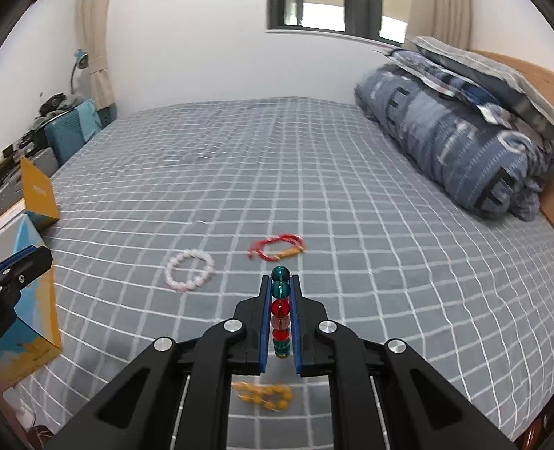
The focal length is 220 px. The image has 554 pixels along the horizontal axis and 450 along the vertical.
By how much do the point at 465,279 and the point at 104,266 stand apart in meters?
0.583

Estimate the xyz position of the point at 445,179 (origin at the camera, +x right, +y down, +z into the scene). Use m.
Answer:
(0.446, -0.125, 0.465)

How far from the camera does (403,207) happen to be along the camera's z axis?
0.415 meters

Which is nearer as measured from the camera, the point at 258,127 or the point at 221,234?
the point at 221,234

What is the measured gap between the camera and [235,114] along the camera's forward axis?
0.899 m

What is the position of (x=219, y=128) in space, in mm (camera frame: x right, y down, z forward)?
(-229, -386, 817)

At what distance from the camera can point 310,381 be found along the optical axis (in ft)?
0.605

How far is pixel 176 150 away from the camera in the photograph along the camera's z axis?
2.207 feet

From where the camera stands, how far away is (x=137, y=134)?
813 millimetres

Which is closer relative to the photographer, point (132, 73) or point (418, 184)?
point (418, 184)

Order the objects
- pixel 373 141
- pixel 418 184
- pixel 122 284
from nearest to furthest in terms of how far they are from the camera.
pixel 122 284
pixel 418 184
pixel 373 141

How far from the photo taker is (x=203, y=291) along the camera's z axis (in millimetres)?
266

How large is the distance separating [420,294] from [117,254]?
1.547 ft

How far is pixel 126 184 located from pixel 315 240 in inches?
20.50

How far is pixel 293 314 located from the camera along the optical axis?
8.2cm

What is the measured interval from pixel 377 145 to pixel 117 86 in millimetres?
1453

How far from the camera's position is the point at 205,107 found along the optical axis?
969mm

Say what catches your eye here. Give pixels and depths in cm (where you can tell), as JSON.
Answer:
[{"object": "multicolour bead bracelet", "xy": [280, 311]}, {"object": "bed", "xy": [349, 209], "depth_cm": 40.9}]
